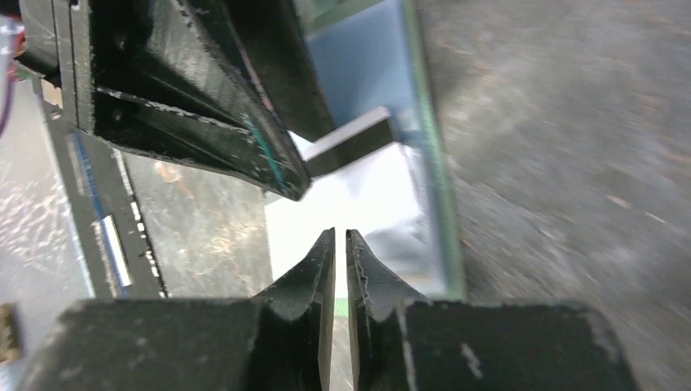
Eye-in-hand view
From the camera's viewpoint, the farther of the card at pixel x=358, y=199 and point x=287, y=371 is the card at pixel x=358, y=199.
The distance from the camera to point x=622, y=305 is 0.129 m.
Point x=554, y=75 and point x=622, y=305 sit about 0.090 m from each other.
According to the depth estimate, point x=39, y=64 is 0.112 m from the camera.
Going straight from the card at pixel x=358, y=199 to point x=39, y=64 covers 0.129 m.
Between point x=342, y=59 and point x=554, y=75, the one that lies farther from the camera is point x=342, y=59.
